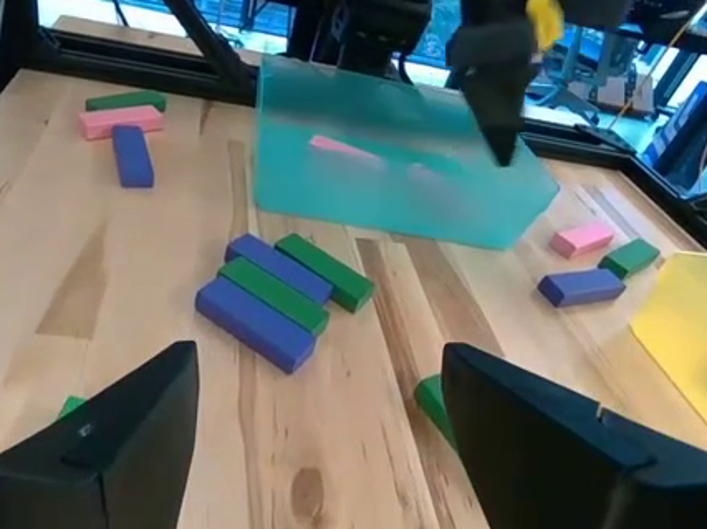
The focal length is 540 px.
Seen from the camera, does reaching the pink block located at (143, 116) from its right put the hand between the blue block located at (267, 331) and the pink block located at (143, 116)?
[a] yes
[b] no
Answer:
a
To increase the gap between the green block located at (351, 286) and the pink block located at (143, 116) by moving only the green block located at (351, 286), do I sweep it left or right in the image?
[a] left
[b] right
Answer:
b
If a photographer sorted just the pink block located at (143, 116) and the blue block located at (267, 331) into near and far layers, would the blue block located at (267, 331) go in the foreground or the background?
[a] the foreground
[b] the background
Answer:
a
